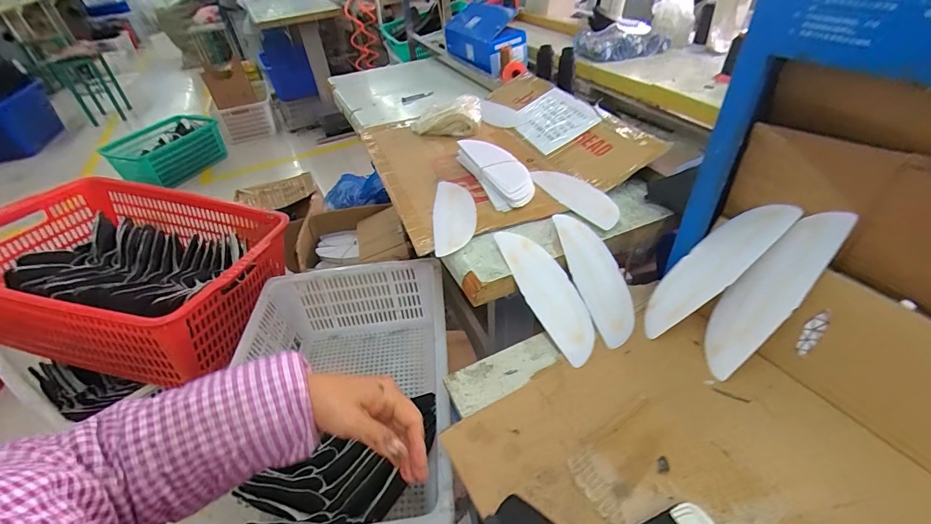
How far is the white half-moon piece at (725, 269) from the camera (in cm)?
52.0
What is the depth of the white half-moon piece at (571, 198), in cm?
70.5
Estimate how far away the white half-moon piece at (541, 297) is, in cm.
56.9
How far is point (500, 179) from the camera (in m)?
0.744
